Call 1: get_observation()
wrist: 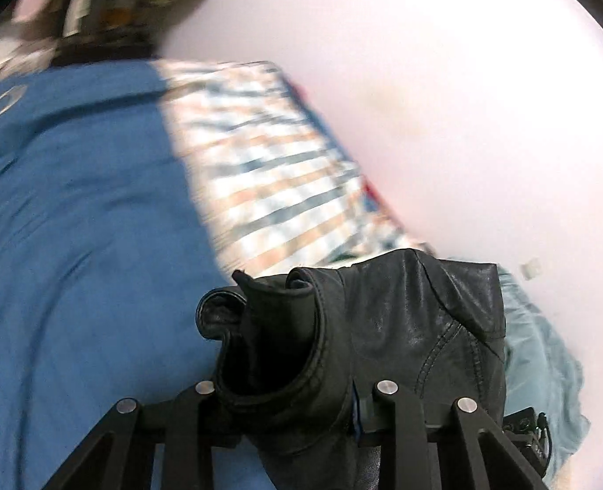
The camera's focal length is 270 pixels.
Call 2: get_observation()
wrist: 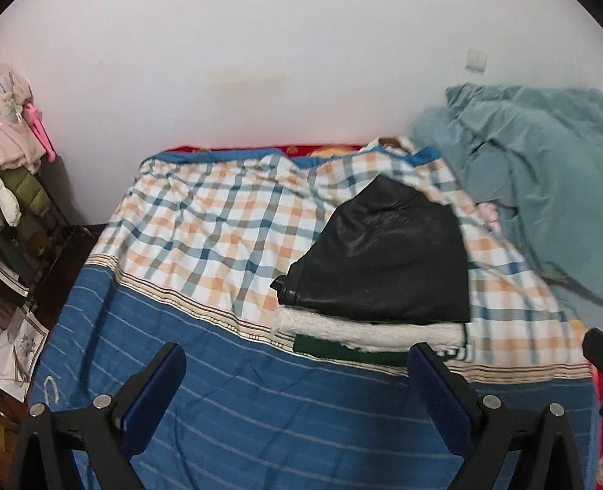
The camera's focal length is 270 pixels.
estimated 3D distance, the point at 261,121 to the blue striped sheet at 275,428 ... 864 mm
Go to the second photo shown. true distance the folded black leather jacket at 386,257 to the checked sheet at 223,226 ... 423 mm
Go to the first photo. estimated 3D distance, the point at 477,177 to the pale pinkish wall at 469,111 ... 220 mm
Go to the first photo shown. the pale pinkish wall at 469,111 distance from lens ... 675 mm
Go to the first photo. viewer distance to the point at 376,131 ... 852 mm
